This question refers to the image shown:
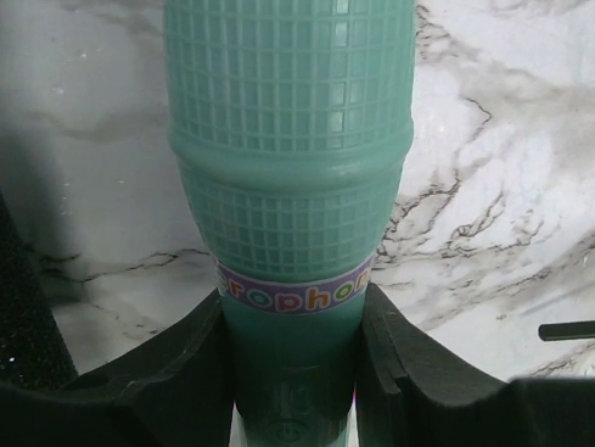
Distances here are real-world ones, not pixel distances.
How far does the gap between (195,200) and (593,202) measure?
197 millimetres

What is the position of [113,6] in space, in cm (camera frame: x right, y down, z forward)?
(-4.6, -5.4, 12.1)

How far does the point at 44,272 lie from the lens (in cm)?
14.6

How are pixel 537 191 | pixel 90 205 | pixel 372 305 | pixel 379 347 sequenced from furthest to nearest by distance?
pixel 537 191 → pixel 90 205 → pixel 372 305 → pixel 379 347

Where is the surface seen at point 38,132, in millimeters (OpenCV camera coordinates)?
(-68, -24, 129)

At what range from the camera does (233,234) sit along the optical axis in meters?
0.09

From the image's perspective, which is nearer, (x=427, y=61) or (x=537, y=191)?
(x=427, y=61)

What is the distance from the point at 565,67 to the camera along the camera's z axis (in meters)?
0.17

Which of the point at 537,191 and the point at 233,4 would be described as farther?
the point at 537,191

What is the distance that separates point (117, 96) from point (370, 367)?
9.6 cm

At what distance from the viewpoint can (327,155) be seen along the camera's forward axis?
77 millimetres

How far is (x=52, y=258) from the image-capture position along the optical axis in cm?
14.5

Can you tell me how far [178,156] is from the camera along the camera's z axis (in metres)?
0.09

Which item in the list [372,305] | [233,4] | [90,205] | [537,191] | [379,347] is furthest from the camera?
[537,191]

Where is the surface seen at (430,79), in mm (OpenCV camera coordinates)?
(44, -48, 158)

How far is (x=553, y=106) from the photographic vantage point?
0.18 meters

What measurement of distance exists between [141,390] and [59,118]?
0.09 meters

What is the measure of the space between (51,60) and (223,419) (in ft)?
0.32

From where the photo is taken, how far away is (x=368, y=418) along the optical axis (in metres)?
0.10

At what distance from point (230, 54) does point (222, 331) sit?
6.1cm

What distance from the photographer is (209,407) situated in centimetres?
9.3

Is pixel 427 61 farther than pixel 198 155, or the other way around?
pixel 427 61

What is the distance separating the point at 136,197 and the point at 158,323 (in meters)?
0.05
